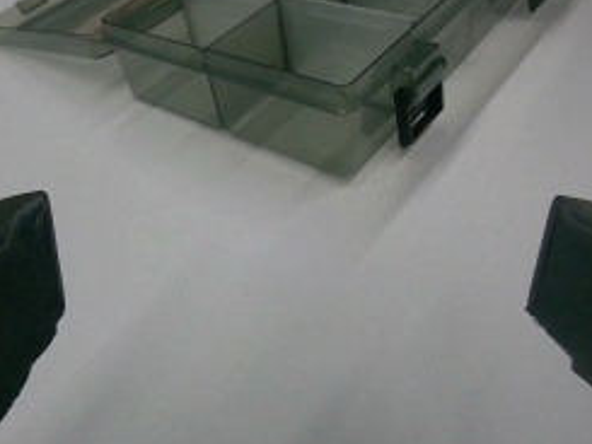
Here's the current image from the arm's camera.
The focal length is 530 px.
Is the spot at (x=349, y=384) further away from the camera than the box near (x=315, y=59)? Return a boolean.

false

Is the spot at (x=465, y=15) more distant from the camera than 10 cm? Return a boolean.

true

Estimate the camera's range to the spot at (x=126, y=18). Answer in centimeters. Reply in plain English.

The spot at (x=126, y=18) is at a depth of 23.7 cm.

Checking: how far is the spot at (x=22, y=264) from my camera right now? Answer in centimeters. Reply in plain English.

The spot at (x=22, y=264) appears at a camera distance of 8.1 cm.

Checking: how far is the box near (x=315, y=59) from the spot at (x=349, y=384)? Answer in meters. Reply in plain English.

The actual distance between the box near (x=315, y=59) and the spot at (x=349, y=384) is close to 0.140 m.

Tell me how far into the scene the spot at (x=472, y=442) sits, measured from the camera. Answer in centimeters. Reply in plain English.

The estimated depth of the spot at (x=472, y=442) from the camera is 13.3 cm.

